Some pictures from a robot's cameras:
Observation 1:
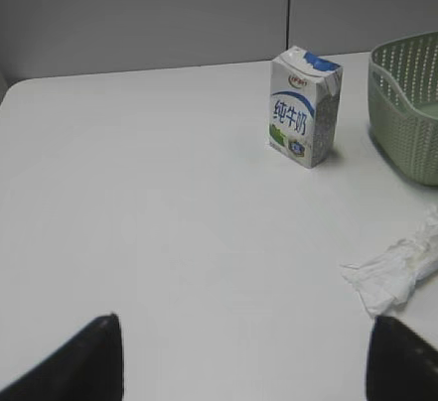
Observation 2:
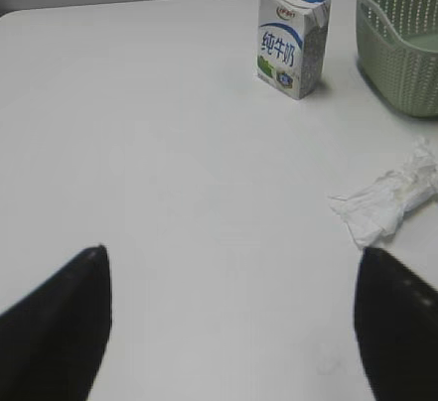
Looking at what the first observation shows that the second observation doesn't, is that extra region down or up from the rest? Up
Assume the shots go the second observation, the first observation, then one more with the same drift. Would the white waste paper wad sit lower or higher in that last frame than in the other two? Lower
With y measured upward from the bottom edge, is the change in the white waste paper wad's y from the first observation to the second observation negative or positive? Positive
